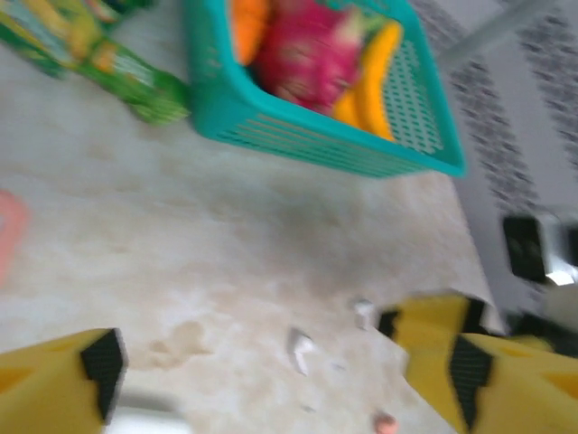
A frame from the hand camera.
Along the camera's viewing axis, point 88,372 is 3 in out.
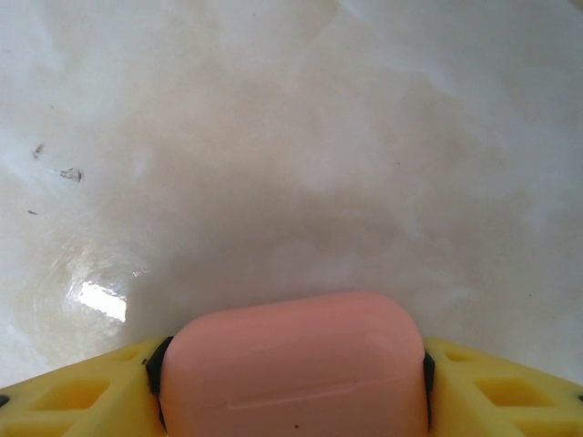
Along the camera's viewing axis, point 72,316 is 4 in out.
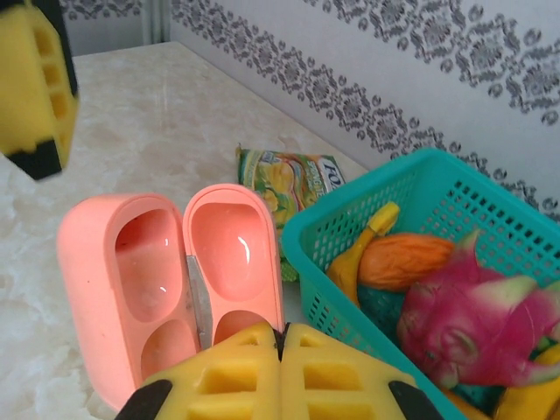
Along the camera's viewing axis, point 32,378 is 10 in out.
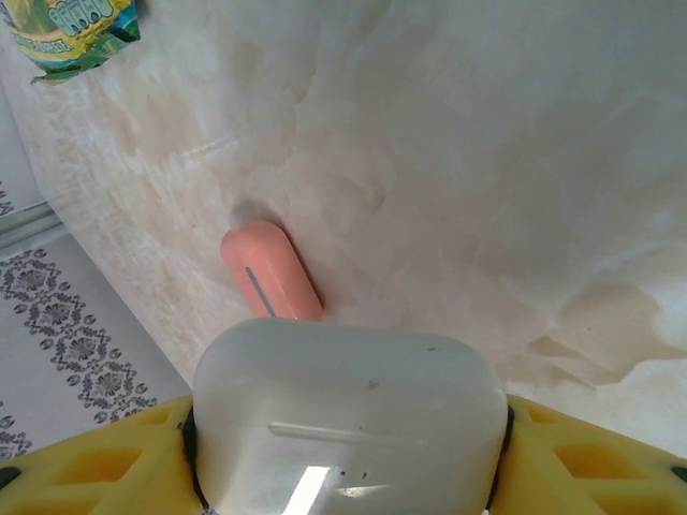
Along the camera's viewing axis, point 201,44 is 6 in out.
